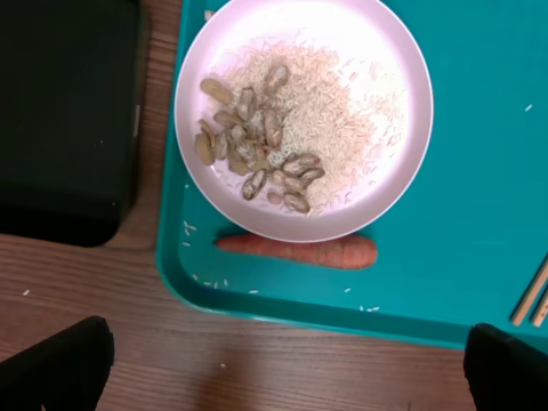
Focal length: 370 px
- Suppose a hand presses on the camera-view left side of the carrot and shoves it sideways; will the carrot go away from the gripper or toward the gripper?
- away from the gripper
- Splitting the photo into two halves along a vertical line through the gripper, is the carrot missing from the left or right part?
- left
